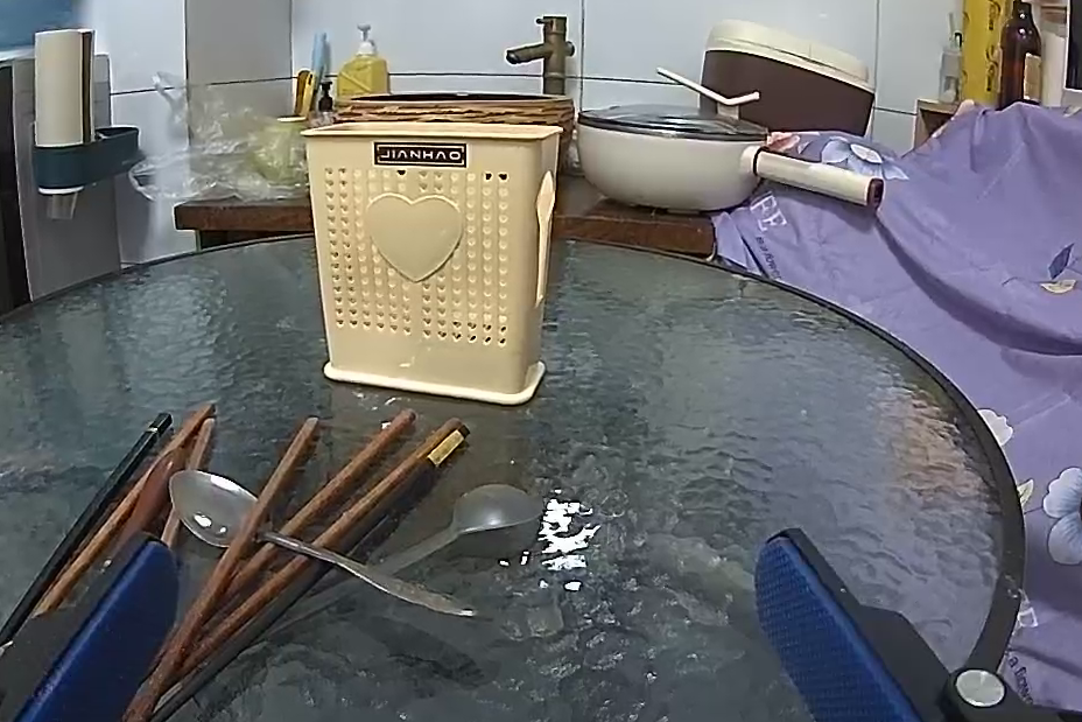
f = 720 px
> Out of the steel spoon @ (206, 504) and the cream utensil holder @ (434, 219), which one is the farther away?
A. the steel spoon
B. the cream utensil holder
B
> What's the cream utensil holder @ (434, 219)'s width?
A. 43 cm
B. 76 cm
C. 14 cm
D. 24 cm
C
